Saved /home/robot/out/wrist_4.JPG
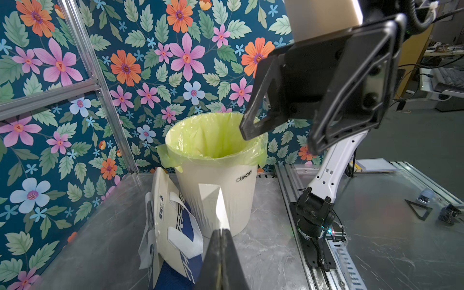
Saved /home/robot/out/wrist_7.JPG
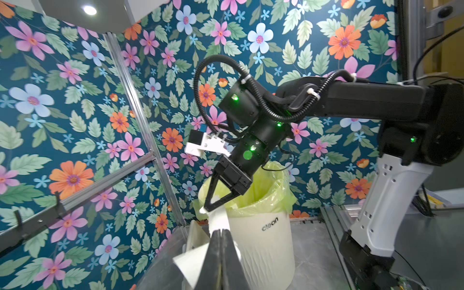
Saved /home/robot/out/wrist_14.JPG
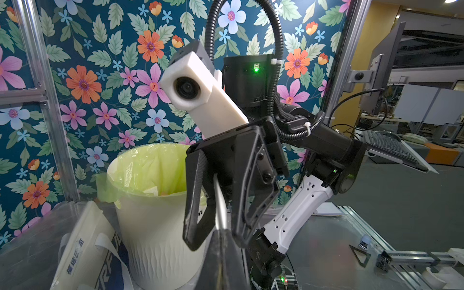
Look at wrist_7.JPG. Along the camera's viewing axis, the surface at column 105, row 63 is 70.9 cm out.
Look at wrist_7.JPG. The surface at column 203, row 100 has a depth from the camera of 70.9 cm.
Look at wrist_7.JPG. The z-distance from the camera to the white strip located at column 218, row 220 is 29.4 cm.
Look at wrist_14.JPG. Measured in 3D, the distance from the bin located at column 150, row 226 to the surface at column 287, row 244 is 32.2 cm.
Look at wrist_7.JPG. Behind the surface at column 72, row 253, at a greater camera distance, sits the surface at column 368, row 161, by 12.0 cm.
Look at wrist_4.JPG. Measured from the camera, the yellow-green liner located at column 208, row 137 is 56.6 cm away.
